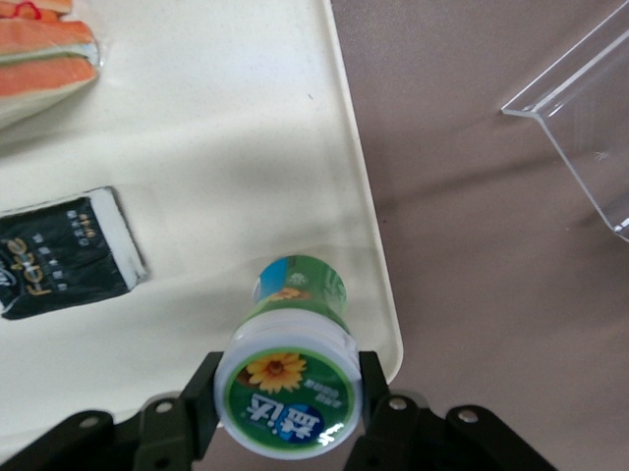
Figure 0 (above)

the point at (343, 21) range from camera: 178 millimeters
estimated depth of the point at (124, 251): 197 millimeters
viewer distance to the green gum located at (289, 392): 131 millimeters
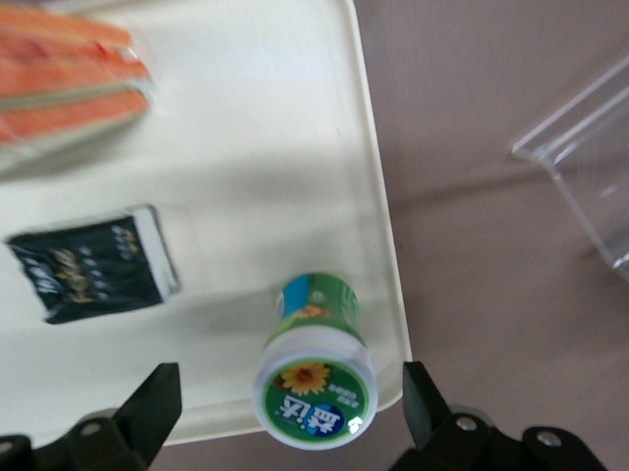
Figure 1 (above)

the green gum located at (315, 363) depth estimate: 155 millimeters
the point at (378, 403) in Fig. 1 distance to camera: 253 millimeters
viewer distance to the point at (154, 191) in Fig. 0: 203 millimeters
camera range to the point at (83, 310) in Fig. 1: 209 millimeters
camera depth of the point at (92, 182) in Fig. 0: 201 millimeters
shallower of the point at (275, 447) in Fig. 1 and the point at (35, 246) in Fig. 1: The point at (35, 246) in Fig. 1
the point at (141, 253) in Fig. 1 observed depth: 202 millimeters
